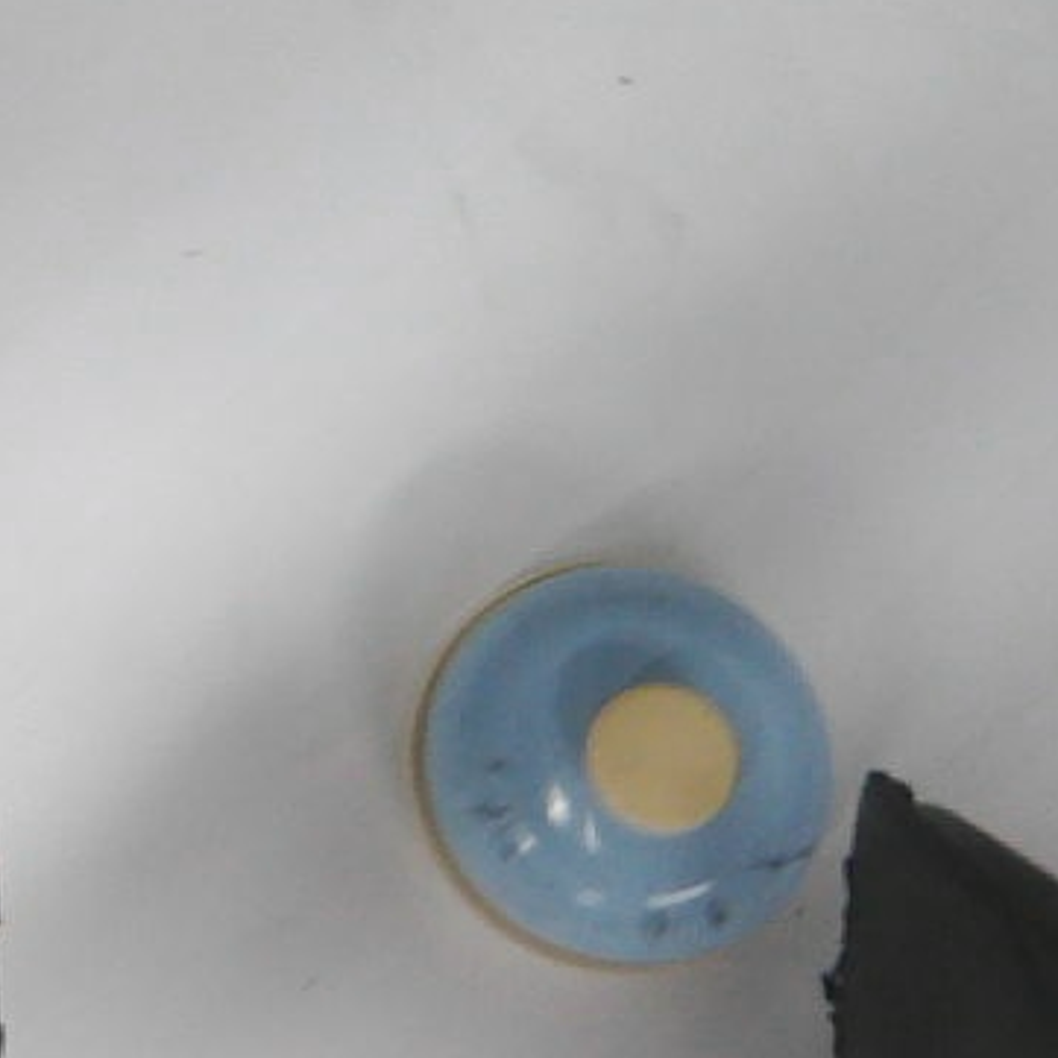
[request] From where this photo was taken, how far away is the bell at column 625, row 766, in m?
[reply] approx. 0.19 metres
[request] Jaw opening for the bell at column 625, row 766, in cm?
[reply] approx. 6 centimetres
